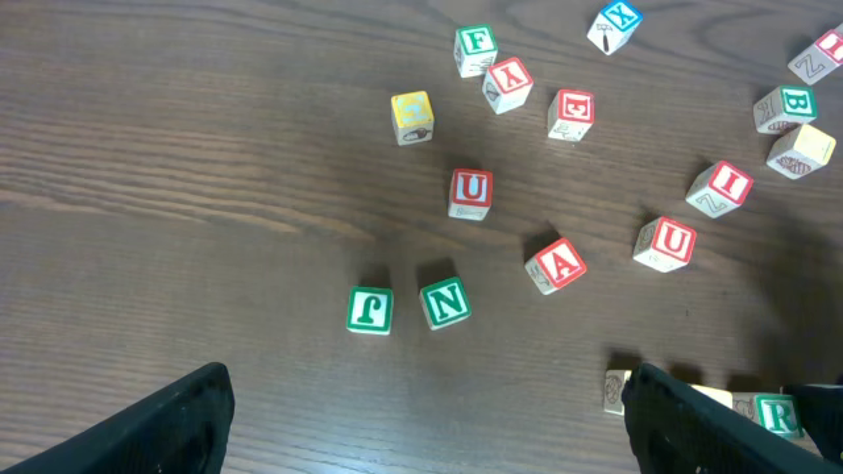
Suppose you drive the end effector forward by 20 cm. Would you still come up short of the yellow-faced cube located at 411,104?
Yes
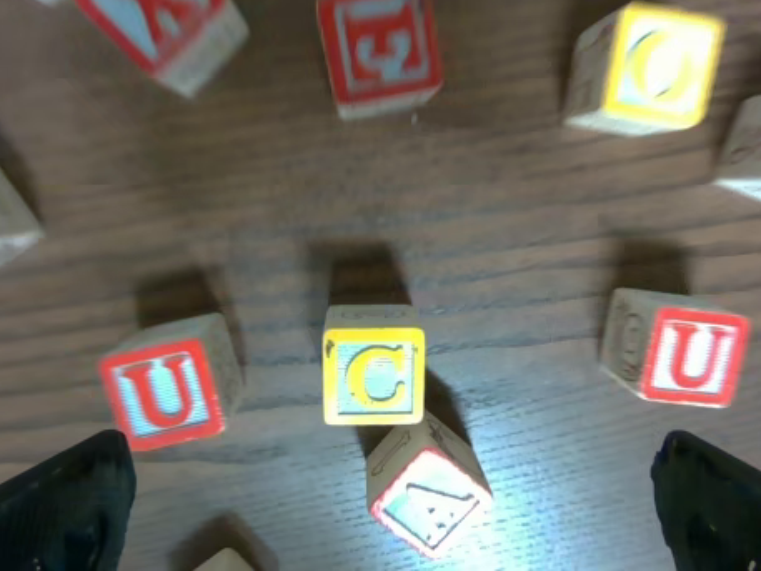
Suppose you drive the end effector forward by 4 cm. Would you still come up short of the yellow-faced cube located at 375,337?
Yes
